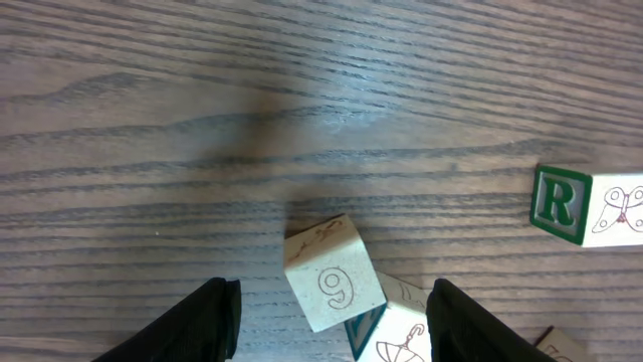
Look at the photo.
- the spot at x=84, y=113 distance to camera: 127mm
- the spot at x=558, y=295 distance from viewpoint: 166mm
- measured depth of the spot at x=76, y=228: 135mm
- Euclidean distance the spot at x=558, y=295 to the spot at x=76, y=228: 229mm
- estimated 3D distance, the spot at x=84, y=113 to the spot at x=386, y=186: 126mm
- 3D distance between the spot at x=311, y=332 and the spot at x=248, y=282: 40mm
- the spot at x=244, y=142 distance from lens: 135mm
